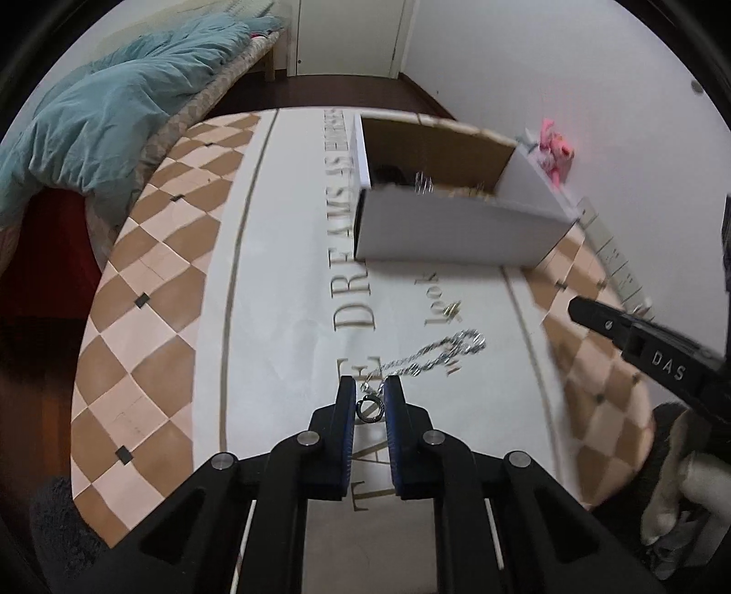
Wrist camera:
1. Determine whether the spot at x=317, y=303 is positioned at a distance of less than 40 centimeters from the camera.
yes
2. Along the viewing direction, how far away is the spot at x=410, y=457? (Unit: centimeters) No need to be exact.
approx. 7 centimeters
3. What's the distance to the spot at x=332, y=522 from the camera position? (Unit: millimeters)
approx. 125 millimeters
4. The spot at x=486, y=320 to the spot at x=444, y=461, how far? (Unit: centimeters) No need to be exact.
approx. 16 centimeters
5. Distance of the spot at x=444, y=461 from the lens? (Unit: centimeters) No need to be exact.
approx. 6 centimeters
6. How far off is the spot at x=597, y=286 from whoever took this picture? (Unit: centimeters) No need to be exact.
approx. 25 centimeters
